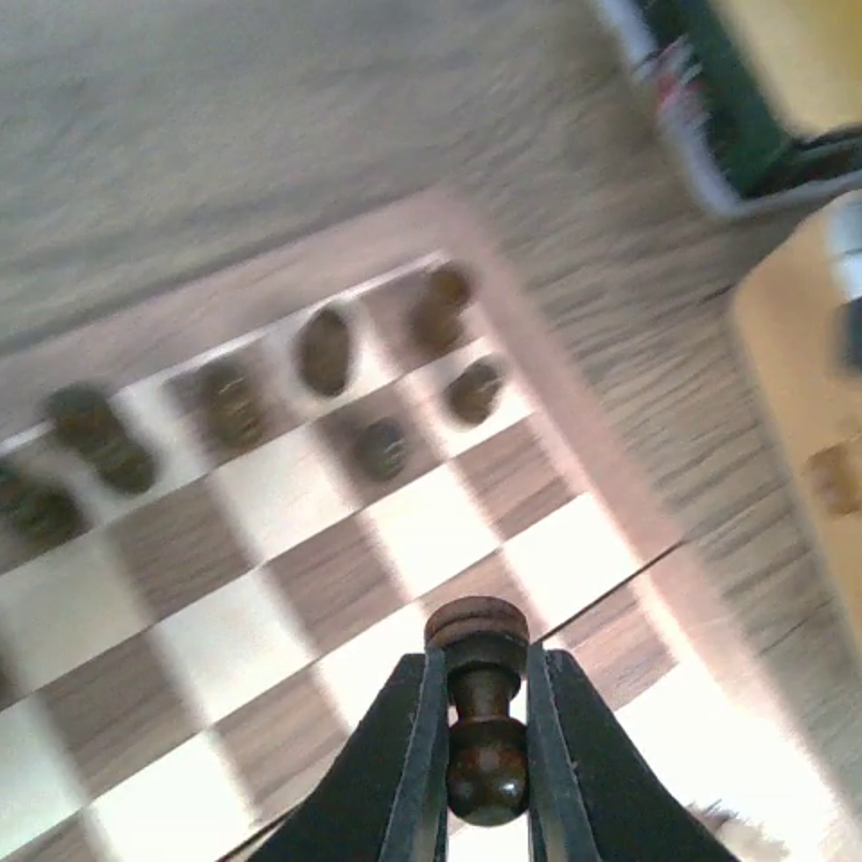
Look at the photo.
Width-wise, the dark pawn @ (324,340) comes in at 0.5 inches.
